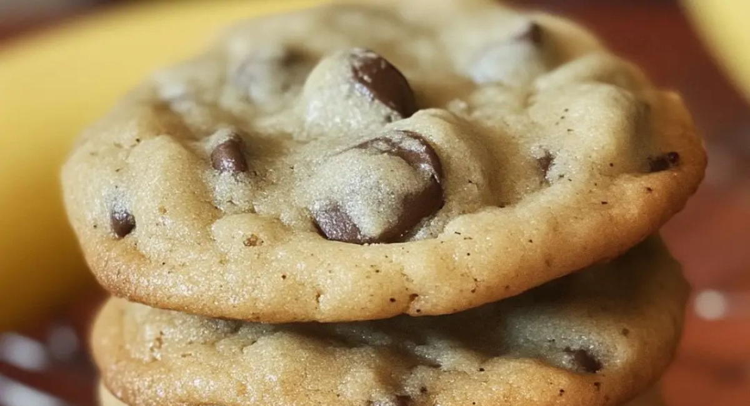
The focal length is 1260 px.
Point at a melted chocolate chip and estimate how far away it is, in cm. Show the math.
Location: (409, 202)
Opposite edges: (334, 240), (434, 151)
Size in the image = √((434 − 334)² + (240 − 151)²) = 134 px
Physical size ≈ 1.5 cm
Depth = focal length × physical size ÷ size in the image = 1260 × 1.5 ÷ 134 = 14.1 cm
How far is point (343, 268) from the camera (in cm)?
13.6
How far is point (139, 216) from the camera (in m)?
0.147
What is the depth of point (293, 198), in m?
0.145
